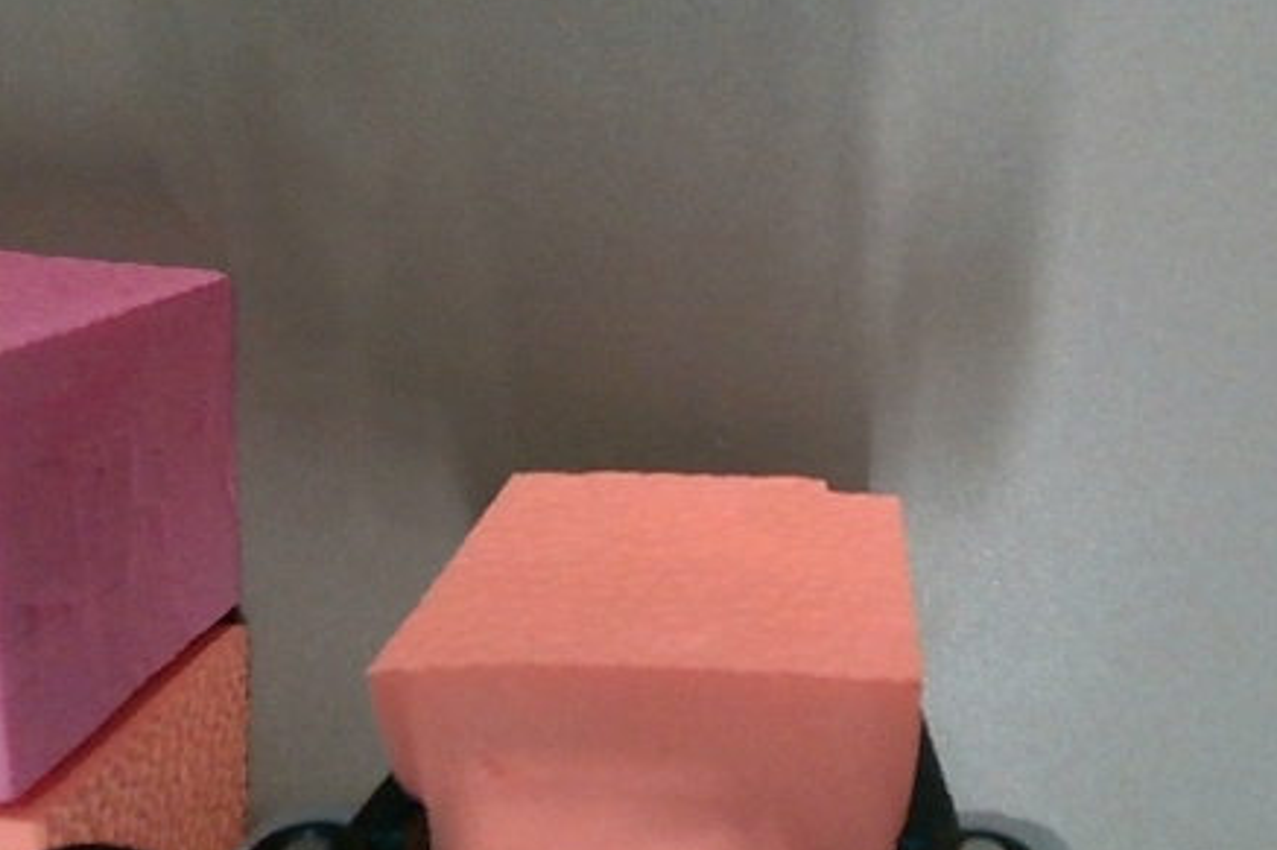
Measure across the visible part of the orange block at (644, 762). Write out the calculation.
Actual size ~ 5.3 cm
Opposite edges: (393, 762), (913, 762)
Apparent size = 913 - 393 = 520 px
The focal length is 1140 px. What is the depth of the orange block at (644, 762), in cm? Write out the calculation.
Distance = focal length * actual size / apparent size = 1140 * 5.3 / 520 = 11.6 cm
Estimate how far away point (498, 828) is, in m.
0.116
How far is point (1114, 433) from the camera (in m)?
0.189
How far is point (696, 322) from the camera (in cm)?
18.7
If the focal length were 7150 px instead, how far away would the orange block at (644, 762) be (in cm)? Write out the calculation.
Distance = focal length * actual size / apparent size = 7150 * 5.3 / 520 = 72.9 cm
